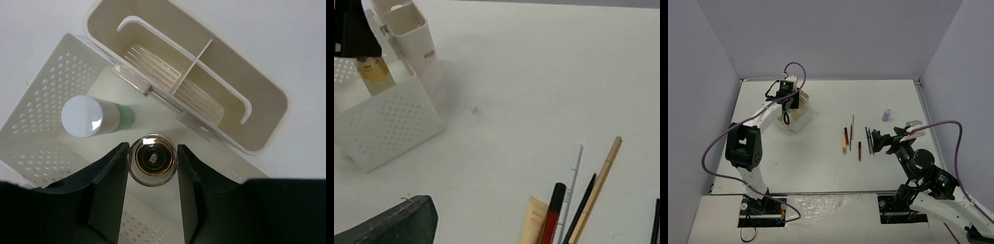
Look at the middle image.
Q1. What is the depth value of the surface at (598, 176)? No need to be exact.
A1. 20 inches

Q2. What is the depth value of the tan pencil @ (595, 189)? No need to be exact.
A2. 19 inches

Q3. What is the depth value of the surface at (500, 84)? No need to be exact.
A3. 26 inches

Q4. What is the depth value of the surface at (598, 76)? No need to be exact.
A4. 24 inches

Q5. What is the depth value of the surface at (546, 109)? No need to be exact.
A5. 24 inches

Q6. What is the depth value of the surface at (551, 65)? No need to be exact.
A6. 26 inches

